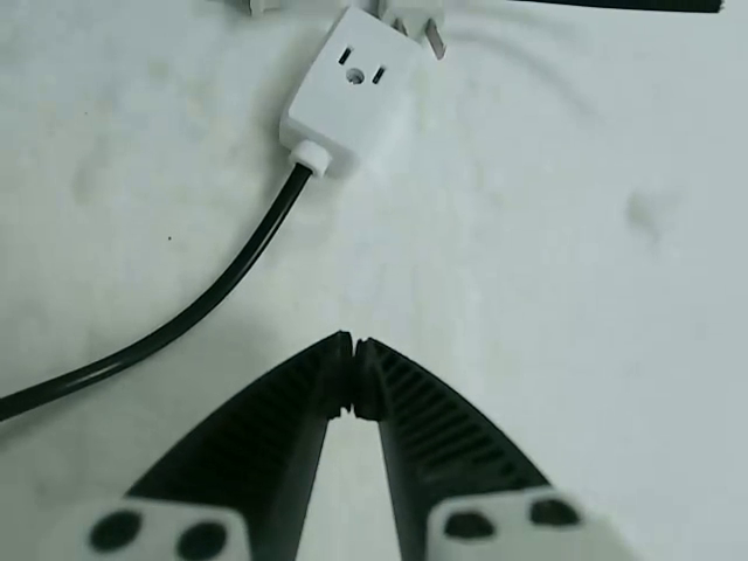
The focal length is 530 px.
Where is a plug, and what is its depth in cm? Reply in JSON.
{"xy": [341, 108], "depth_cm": 15.7}
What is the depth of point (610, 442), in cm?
17.3
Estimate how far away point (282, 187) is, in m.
0.160
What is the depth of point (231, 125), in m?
0.168
